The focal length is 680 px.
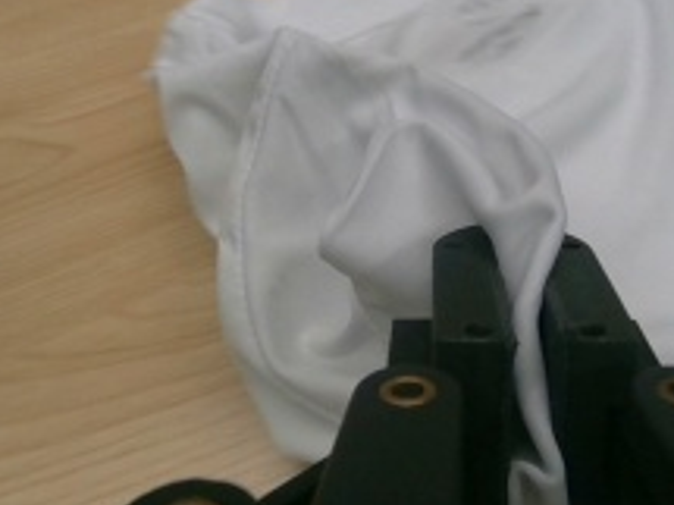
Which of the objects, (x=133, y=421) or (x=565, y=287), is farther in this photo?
(x=133, y=421)

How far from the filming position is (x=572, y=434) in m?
0.078

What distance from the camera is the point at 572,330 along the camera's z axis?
0.259ft

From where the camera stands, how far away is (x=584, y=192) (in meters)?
0.168

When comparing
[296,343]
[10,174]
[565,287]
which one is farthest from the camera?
[10,174]

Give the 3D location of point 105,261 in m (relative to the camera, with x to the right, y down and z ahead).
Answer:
(-0.054, 0.002, 0.170)

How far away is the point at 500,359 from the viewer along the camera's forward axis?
0.078 metres

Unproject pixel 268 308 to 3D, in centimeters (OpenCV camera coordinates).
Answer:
(-1.4, 1.2, 14.4)

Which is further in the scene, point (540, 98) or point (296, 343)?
point (540, 98)

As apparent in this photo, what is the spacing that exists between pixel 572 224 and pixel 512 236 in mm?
64

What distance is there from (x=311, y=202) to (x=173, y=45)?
0.225ft

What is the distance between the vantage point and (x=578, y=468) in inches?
3.08

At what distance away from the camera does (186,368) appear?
0.156 meters

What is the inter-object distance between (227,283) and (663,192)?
110 millimetres

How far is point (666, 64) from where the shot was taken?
185 mm

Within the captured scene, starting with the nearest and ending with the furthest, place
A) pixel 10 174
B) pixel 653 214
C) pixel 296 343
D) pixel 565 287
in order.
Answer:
pixel 565 287 → pixel 296 343 → pixel 653 214 → pixel 10 174

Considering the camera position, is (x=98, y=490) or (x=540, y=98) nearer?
(x=98, y=490)

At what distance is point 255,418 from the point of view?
0.468 feet

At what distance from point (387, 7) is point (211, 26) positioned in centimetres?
5.1

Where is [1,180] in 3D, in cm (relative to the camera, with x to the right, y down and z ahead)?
(-8.3, -1.8, 18.4)

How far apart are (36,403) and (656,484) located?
5.24 inches

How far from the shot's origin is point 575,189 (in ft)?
0.553
